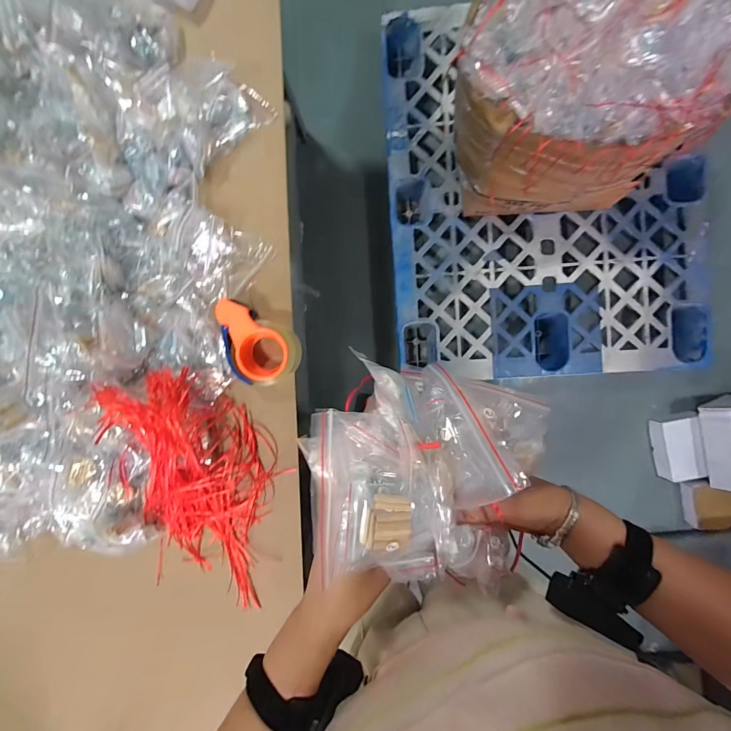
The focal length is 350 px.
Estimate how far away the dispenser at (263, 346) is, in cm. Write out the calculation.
Edge pixels: (214, 311), (301, 359)
Real size: about 16.4 cm
Size in the image = sqrt((301 - 214)^2 + (359 - 311)^2) = 99 px
Distance from the camera = focal length * real size / size in the image = 350 * 16.4 / 99 = 58.0 cm
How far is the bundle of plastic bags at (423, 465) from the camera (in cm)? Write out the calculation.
Edge pixels: (300, 450), (543, 450)
Real size: about 19.6 cm
Size in the image = 543 - 300 = 243 px
Distance from the camera = focal length * real size / size in the image = 350 * 19.6 / 243 = 28.2 cm
